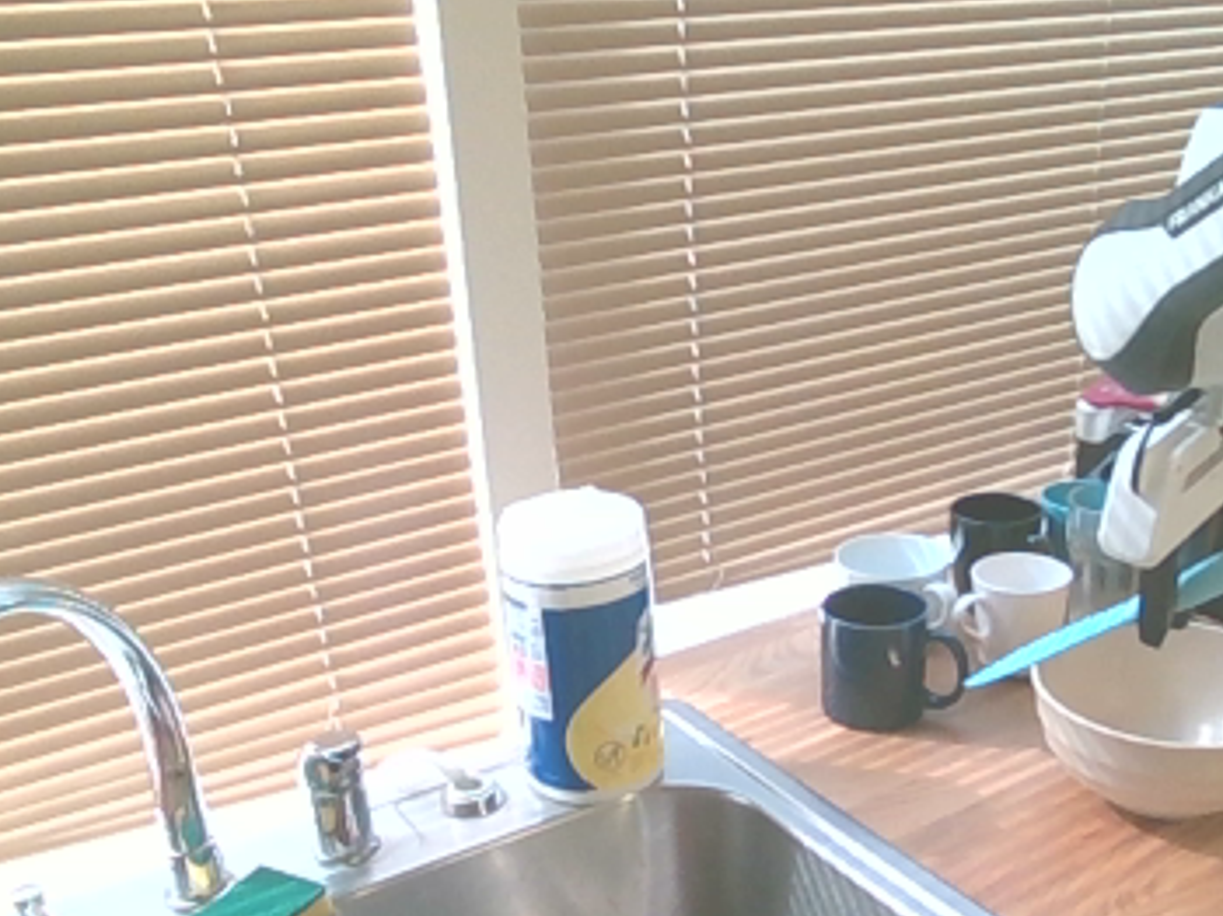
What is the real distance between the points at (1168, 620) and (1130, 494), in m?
0.144
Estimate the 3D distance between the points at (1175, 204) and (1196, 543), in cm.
32.1
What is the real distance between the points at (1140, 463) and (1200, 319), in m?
0.150
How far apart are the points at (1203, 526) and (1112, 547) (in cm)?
11.3
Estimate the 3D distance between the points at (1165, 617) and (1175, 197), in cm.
34.4
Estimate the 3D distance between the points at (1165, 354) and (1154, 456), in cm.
12.6
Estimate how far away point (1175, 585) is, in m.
0.890
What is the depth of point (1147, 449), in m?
0.788
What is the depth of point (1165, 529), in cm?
81.5
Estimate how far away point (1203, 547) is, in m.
0.907
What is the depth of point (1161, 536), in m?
0.814
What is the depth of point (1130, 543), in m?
0.808
